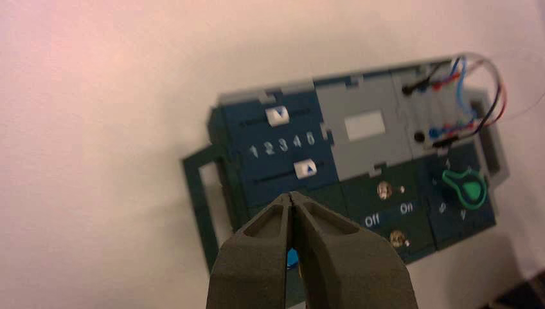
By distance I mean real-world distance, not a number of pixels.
Determine the distance from pixel (398, 181) to pixel (245, 163). -> 17.4 centimetres.
Please compute the straight-line distance between pixel (148, 167) and pixel (397, 32). -> 42.0 centimetres.
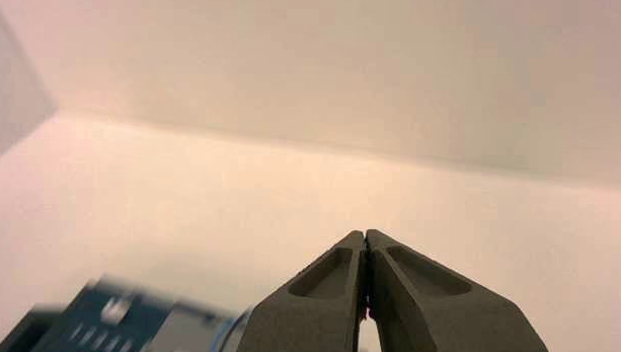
Determine the distance from pixel (513, 182) to pixel (350, 158). -> 24.9 centimetres.
Please compute the straight-line distance between pixel (135, 131) and pixel (42, 243). -> 26.2 centimetres.
